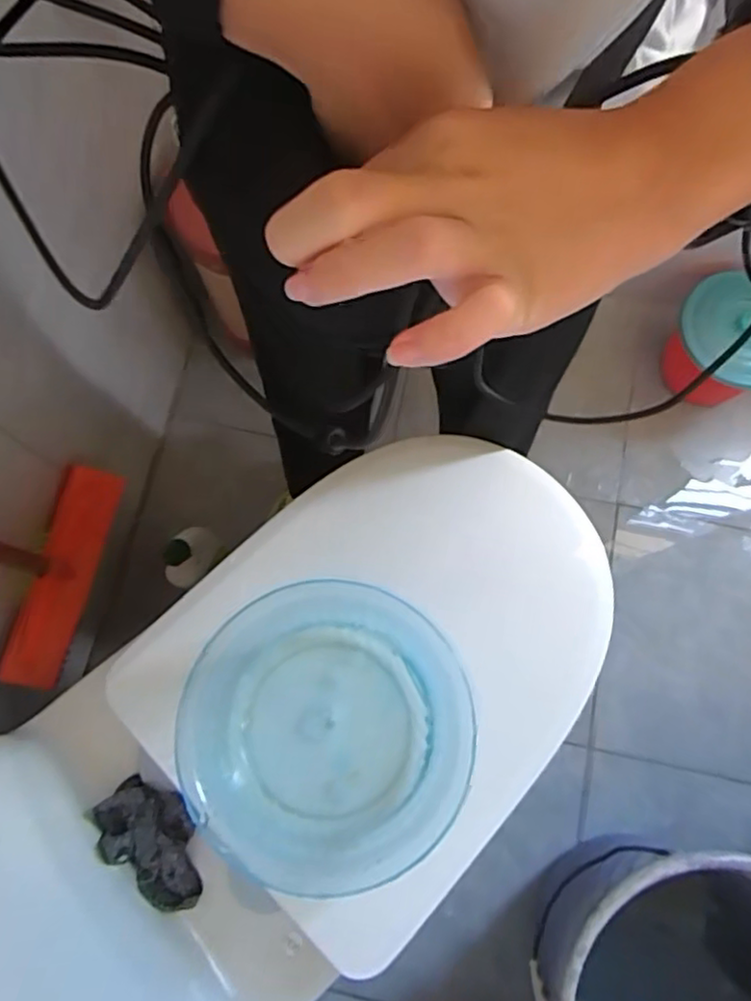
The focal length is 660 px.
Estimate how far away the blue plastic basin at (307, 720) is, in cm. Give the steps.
Edge pixels: (327, 579), (327, 898)
Actual span ≈ 27.3 cm
Apparent span = 898 - 579 = 319 px
Depth = focal length * actual span / apparent span = 660 * 27.3 / 319 = 56.5 cm
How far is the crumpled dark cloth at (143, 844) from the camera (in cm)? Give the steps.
Edge pixels: (154, 787), (155, 908)
Actual span ≈ 11.1 cm
Apparent span = sqrt((155 - 154)^2 + (908 - 787)^2) = 121 px
Depth = focal length * actual span / apparent span = 660 * 11.1 / 121 = 60.5 cm
